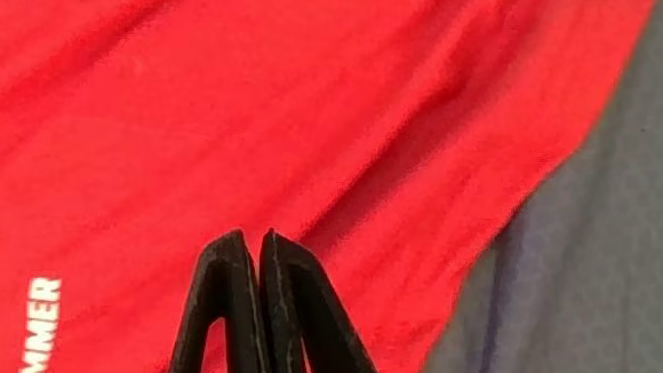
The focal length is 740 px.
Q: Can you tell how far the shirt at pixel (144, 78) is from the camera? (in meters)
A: 0.283 m
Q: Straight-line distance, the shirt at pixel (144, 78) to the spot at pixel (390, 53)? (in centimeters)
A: 9.4 cm
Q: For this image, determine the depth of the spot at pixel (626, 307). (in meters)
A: 0.303 m
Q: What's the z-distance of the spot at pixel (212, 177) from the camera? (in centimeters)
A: 28.3 cm
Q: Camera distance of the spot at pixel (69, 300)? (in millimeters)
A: 273 mm
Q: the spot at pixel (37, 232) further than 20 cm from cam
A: yes
